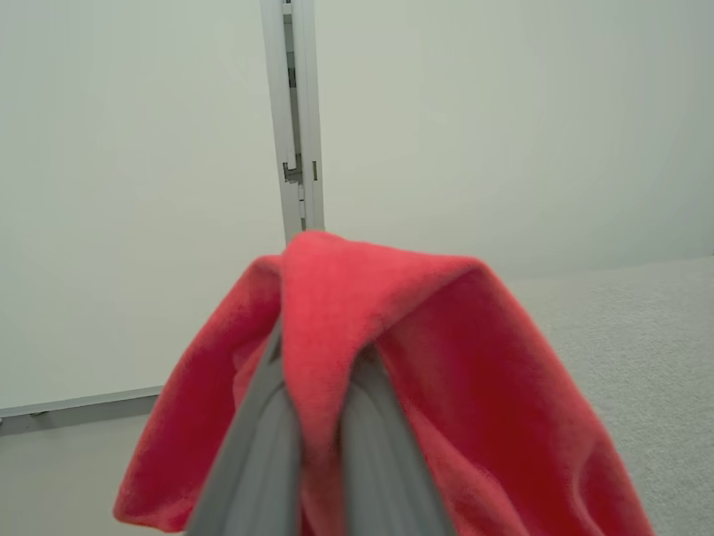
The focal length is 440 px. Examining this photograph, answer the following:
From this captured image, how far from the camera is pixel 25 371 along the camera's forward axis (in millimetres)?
769

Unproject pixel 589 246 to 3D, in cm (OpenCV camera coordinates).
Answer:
(48.7, -4.6, 97.4)

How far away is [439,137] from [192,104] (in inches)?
17.29

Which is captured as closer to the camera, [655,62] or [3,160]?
[3,160]

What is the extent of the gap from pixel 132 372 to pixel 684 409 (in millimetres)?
845

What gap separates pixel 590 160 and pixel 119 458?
1.074m

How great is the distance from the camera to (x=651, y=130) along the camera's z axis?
909mm

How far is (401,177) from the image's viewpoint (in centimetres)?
82.0

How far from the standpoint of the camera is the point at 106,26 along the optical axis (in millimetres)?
613

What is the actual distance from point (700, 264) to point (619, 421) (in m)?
0.383

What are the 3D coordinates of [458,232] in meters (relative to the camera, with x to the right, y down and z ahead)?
(0.197, -0.070, 0.889)

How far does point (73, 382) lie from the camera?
0.801 m

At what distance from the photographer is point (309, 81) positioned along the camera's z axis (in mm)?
723

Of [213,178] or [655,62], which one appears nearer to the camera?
[213,178]

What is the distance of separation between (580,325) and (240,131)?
573 millimetres

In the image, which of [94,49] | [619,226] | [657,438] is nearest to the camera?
[657,438]

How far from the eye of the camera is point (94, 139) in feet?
2.180

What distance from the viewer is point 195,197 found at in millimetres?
741

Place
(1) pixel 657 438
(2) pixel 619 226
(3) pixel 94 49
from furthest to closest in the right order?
(2) pixel 619 226
(3) pixel 94 49
(1) pixel 657 438

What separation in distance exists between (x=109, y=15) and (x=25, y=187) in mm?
312

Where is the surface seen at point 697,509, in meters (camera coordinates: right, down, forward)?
(0.210, 0.149, 0.287)

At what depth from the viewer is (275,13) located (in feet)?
2.213
